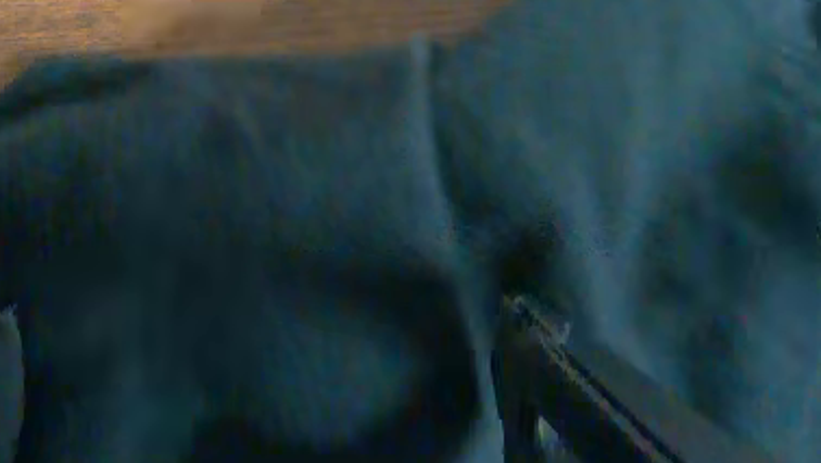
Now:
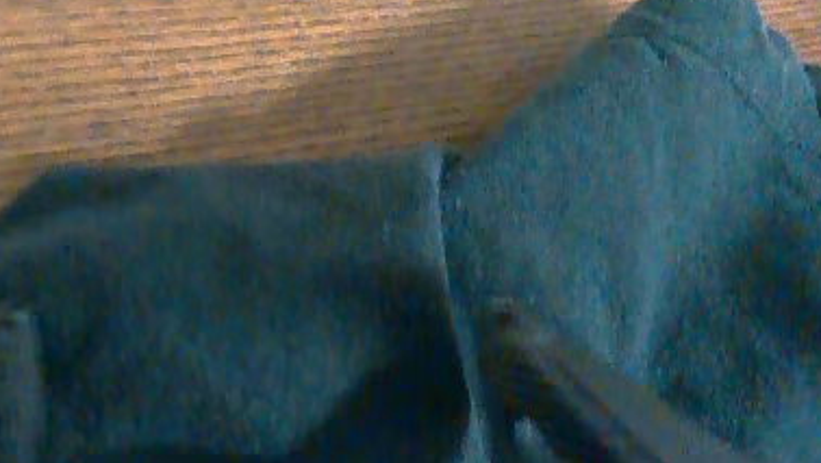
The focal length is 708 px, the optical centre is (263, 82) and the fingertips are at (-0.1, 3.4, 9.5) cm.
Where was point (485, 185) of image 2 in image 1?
[472, 70]
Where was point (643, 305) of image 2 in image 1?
[632, 197]
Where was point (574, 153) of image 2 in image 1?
[563, 45]
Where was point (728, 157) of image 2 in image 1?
[718, 61]
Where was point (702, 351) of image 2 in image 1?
[690, 249]
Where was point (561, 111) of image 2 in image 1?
[551, 5]
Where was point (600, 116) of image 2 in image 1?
[590, 12]
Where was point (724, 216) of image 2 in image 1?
[713, 116]
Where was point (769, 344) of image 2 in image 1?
[758, 238]
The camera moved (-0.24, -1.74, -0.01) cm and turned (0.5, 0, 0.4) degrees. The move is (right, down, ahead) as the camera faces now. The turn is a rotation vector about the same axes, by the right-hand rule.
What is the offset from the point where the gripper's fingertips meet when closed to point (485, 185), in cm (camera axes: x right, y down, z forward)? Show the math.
Match in image 1: (472, 70)
Lens distortion: small
Without the rotation = (472, 70) rotated by (-0.5, 0, -0.4) degrees = (472, 75)
Disparity in y = 75 - 185 = -110 px
Pixels from centre = 75 - 82 = -7 px
Depth = (focal length × move down - pixels from centre × move ahead) / disparity = (708 × (-1.74) - (-7) × (-0.01)) / (-110) = (-1231.92 - 0.07) / (-110) = -1231.99 / (-110) = 11.2 cm
Right of the camera = (x - centre x) × depth / focal length = (485 - 263) × 11.2 / 708 = 3.5 cm
Down from the camera = (y - centre y) × depth / focal length = (185 - 82) × 11.2 / 708 = 1.6 cm
Offset = (right, down, depth) - fingertips = (3.5, 1.6, 11.2) - (-0.1, 3.4, 9.5) = (3.6, -1.8, 1.7) cm
Would closing now pinch that exact spot? no
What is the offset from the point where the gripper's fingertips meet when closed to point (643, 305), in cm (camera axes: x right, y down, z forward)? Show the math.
Match in image 1: (632, 197)
Lens distortion: small
Without the rotation = (632, 197) rotated by (-0.5, 0, -0.4) degrees = (633, 201)
Disparity in y = 201 - 305 = -104 px
Pixels from centre = 201 - 82 = 119 px
Depth = (focal length × move down - pixels from centre × move ahead) / disparity = (708 × (-1.74) - 119 × (-0.01)) / (-104) = (-1231.92 - (-1.19)) / (-104) = -1230.73 / (-104) = 11.8 cm
Right of the camera = (x - centre x) × depth / focal length = (643 - 263) × 11.8 / 708 = 6.3 cm
Down from the camera = (y - centre y) × depth / focal length = (305 - 82) × 11.8 / 708 = 3.7 cm
Offset = (right, down, depth) - fingertips = (6.3, 3.7, 11.8) - (-0.1, 3.4, 9.5) = (6.4, 0.3, 2.3) cm
Would closing now pinch that exact spot? no
